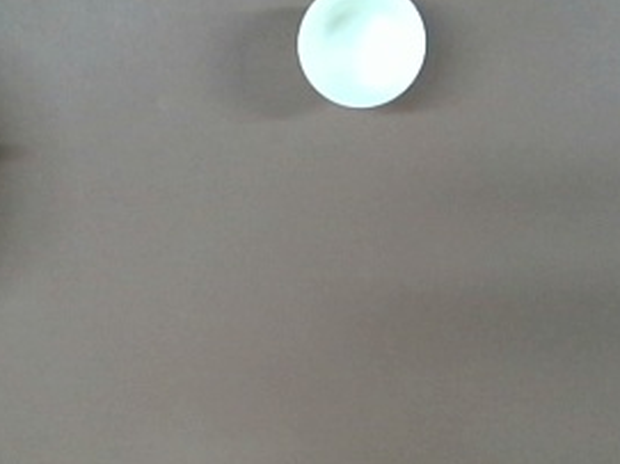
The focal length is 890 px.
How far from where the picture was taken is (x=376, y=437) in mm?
671

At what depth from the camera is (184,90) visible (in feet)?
2.049

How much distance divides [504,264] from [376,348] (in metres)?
0.111

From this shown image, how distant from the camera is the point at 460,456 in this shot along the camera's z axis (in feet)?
2.213

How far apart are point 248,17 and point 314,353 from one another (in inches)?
9.76

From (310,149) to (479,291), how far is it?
0.160m

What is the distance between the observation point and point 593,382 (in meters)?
0.667

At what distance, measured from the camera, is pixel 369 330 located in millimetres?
657

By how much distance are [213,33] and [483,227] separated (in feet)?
0.777

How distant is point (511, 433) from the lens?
672mm

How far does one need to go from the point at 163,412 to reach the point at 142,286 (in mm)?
98

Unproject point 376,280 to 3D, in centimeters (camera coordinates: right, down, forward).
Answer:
(4.7, 3.4, 65.1)

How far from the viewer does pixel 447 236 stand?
646 millimetres

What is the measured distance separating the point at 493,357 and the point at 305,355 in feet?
0.450

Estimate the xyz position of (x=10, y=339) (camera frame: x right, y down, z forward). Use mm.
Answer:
(-225, 80, 653)

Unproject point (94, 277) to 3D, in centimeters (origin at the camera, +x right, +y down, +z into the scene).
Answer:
(-15.9, 3.3, 64.6)

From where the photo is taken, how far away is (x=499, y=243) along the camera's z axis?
2.125 feet

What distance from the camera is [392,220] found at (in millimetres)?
644
